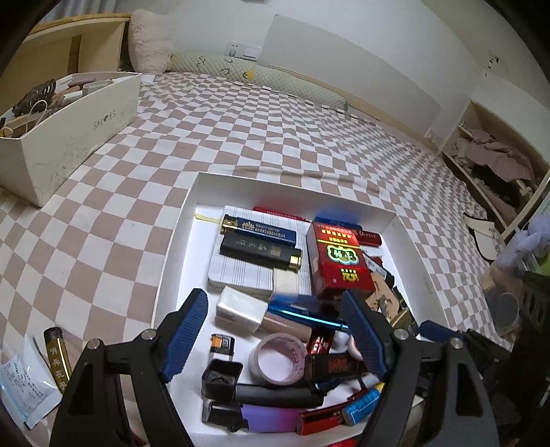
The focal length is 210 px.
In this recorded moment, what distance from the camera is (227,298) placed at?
0.16 metres

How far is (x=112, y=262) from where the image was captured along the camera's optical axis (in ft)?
0.56

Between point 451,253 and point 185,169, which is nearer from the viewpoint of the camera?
point 185,169

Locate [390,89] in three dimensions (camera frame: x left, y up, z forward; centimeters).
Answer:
(-67.4, 84.1, 85.6)

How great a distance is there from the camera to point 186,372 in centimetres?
13.7

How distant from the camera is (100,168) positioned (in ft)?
0.78

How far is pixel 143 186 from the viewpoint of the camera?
0.25m

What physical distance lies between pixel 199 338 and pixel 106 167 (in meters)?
0.29

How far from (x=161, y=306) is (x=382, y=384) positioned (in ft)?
0.65

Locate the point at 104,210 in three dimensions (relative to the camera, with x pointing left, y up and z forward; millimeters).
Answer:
(210, 31, 201)

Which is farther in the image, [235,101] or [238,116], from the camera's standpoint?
[235,101]

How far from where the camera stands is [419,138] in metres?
1.08

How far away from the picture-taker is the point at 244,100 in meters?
0.58

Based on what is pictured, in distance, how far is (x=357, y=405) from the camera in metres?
0.12

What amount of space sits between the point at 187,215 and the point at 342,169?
35.7 cm

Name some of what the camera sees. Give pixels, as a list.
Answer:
- paper sachet (24, 389)
- gold-lettered lighter (57, 354)

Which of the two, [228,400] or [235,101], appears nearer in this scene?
[228,400]

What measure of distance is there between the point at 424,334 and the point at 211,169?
0.36 m
